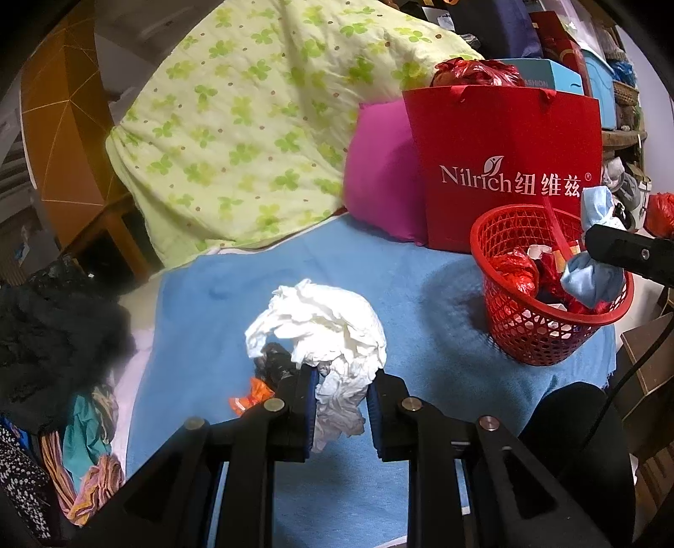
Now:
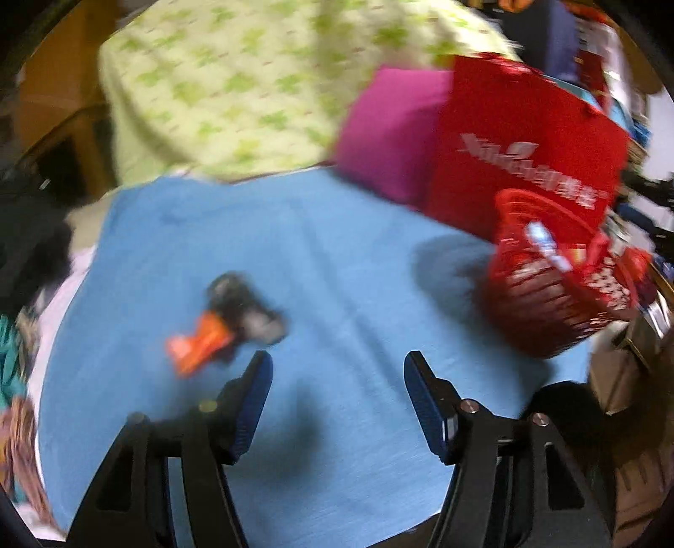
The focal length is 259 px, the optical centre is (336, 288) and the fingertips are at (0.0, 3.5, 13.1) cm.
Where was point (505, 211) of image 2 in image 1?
[478, 242]
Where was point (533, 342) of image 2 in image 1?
[530, 355]
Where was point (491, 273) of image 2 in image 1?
[484, 298]
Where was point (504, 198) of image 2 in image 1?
[477, 228]
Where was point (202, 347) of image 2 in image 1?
[256, 400]
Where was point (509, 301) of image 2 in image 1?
[500, 323]
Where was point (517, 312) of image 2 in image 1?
[509, 332]
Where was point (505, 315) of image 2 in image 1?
[501, 336]
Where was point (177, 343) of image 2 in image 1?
[236, 401]
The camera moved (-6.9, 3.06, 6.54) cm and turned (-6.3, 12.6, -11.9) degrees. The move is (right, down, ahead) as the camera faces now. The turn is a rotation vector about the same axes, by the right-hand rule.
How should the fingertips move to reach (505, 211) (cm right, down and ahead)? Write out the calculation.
Match in image 1: (478, 242)
Lens distortion: too large to triangulate
Depth by eye ~ 21.7 cm
Right of the camera ~ 17.6 cm
Down from the camera ~ -8.0 cm
Offset = (right, down, depth) - fingertips = (17.6, -8.0, 21.7) - (0.0, 3.5, 13.1) = (17.6, -11.5, 8.6) cm
Between the fingers? no
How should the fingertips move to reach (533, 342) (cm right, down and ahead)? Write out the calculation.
Match in image 1: (530, 355)
Lens distortion: too large to triangulate
Depth by eye ~ 22.9 cm
Right of the camera ~ 22.7 cm
Down from the camera ~ 6.2 cm
Offset = (right, down, depth) - fingertips = (22.7, 6.2, 22.9) - (0.0, 3.5, 13.1) = (22.7, 2.7, 9.8) cm
Between the fingers? no
